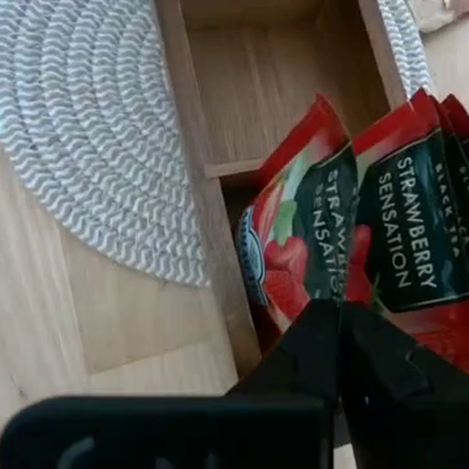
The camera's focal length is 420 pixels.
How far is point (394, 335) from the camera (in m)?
0.079
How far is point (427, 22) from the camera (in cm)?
22.4
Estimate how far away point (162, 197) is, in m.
0.178
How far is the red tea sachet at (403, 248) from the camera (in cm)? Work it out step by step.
Physical span ≈ 2.4 cm
Edge pixels: (365, 257), (458, 236)
Apparent span = sqrt((458 - 365)^2 + (257 - 236)^2) = 95 px
Depth = focal length * physical span / apparent span = 420 * 2.4 / 95 = 10.6 cm
